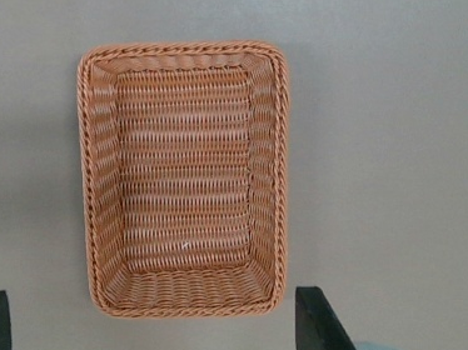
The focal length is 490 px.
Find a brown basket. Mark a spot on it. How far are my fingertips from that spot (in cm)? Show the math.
Where the fingertips would meet: at (153, 296), depth ≈ 16.4 cm
Brown basket: at (184, 121), depth ≈ 61.6 cm
Ahead = object depth − fingertip depth = 61.6 − 16.4 = 45.2 cm
Right of the fingertips ≈ 0.9 cm
Down from the fingertips ≈ -5.8 cm
Distance = √(ahead² + right² + down²) = √(45.2² + 0.9² + (-5.8)²) = 45.6 cm
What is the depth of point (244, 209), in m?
0.634
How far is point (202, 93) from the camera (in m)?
0.610
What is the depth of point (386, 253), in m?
0.641
